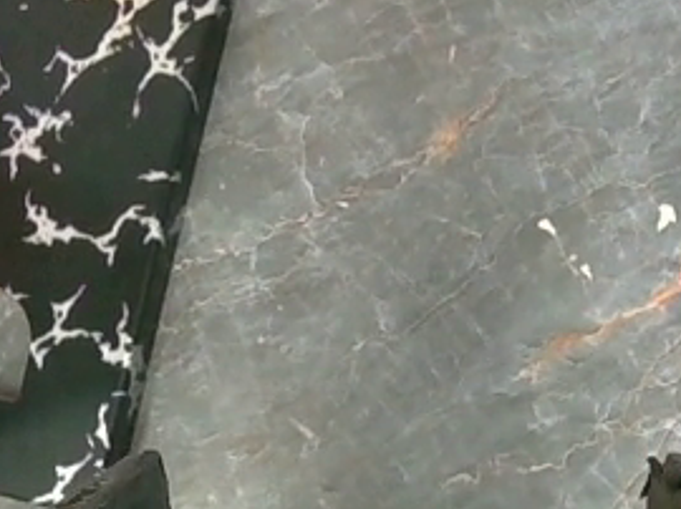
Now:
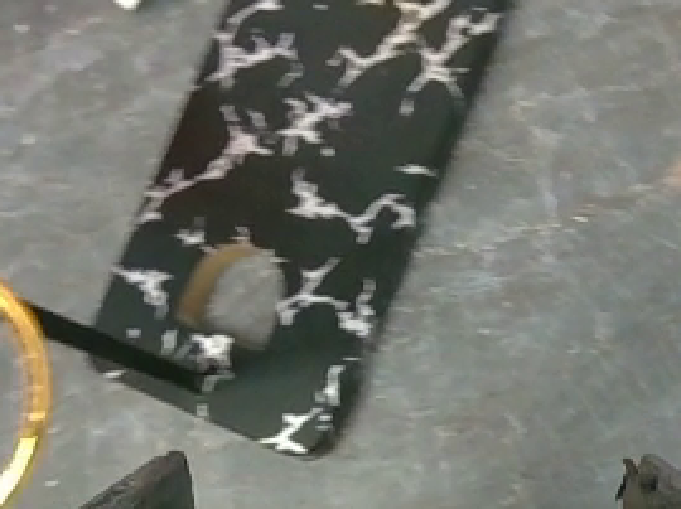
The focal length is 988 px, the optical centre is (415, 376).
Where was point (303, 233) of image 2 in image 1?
[45, 262]
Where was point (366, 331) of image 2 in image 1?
[130, 360]
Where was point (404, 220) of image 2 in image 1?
[152, 233]
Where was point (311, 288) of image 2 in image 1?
[60, 322]
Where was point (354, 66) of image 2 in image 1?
[72, 70]
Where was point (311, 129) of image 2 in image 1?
[32, 146]
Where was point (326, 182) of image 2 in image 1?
[58, 203]
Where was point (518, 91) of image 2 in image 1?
[257, 75]
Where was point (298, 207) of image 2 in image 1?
[35, 235]
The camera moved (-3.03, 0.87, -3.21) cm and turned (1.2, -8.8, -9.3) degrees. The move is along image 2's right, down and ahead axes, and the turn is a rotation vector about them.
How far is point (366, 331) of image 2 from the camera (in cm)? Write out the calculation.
In image 1: (130, 360)
Lens distortion: small
Corrected for the turn = (130, 360) rotated by (-1.2, 8.8, 9.3) degrees = (292, 348)
Disparity in x = 292 - 366 = -74 px
Pixels from centre = 292 - 415 = -123 px
Depth = (focal length × move right - pixels from centre × move ahead) / disparity = (988 × (-3.03) - (-123) × (-3.21)) / (-74) = (-2993.64 - 394.83) / (-74) = -3388.47 / (-74) = 45.8 cm
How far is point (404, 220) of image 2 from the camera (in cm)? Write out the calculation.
In image 1: (152, 233)
Lens distortion: small
Corrected for the turn = (152, 233) rotated by (-1.2, 8.8, 9.3) degrees = (333, 230)
Disparity in x = 333 - 404 = -71 px
Pixels from centre = 333 - 415 = -82 px
Depth = (focal length × move right - pixels from centre × move ahead) / disparity = (988 × (-3.03) - (-82) × (-3.21)) / (-71) = (-2993.64 - 263.22) / (-71) = -3256.86 / (-71) = 45.9 cm
